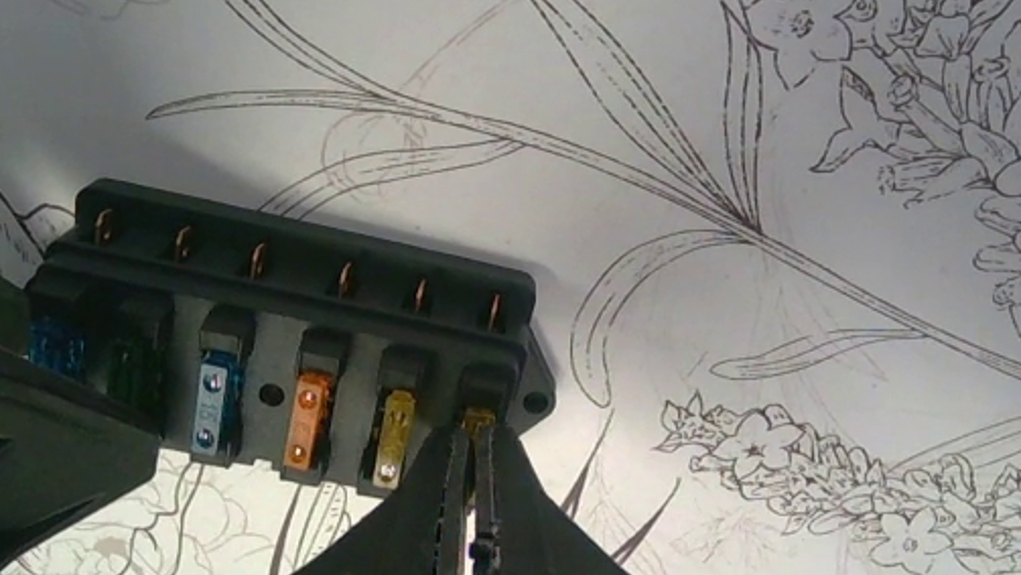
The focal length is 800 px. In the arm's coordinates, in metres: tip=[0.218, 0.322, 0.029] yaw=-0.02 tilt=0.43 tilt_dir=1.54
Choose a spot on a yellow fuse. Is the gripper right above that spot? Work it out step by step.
Yellow fuse: at (398, 409)
Spot straight below the gripper: (450, 407)
Offset right in the picture ~ -0.010 m
Offset up in the picture ~ 0.003 m
Picture right, in the arm's axes = (cos(yaw), sin(yaw)) = (cos(-0.02), sin(-0.02)) = (1.000, -0.020)
Picture up, in the arm's axes = (-sin(yaw), cos(yaw)) = (0.020, 1.000)
Move = offset right * picture right + offset up * picture up = -0.010 * (1.000, -0.020) + 0.003 * (0.020, 1.000) = (-0.010, 0.003) m
New position = tip + move = (0.218, 0.322) + (-0.010, 0.003) = (0.208, 0.325) m
Length of the move = sqrt((-0.010)**2 + 0.003**2) = 0.010 m
Lined up (within 0.02 m)? 0.010 < 0.02, so yes
